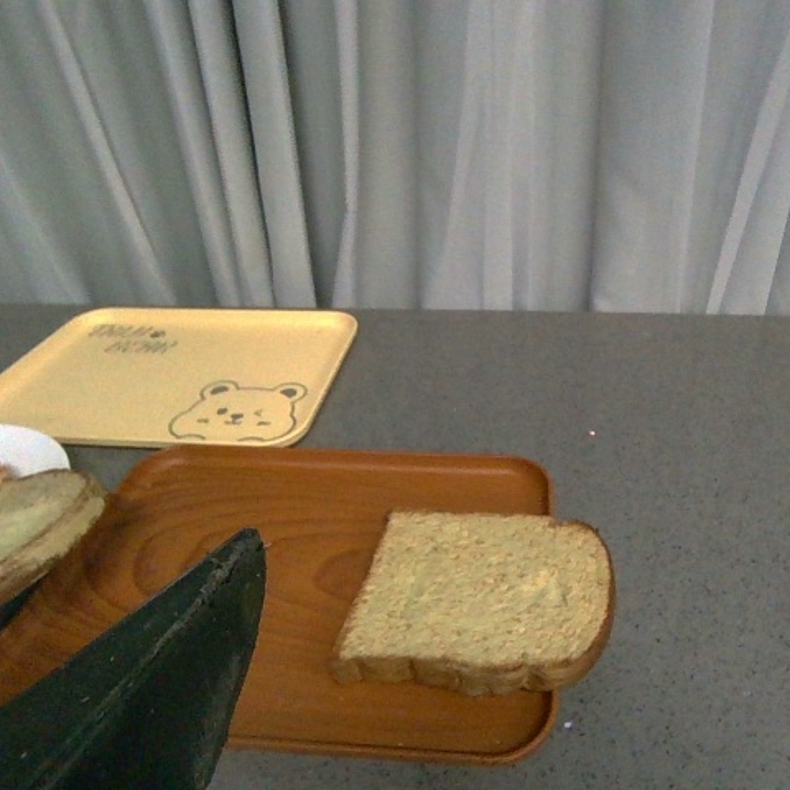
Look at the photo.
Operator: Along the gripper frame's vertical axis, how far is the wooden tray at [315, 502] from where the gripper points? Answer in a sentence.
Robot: The gripper's vertical error to the wooden tray at [315, 502], expressed in its own frame, is 22.4 centimetres down.
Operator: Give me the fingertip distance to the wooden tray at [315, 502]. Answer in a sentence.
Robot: The separation between the fingertips and the wooden tray at [315, 502] measures 38.8 centimetres.
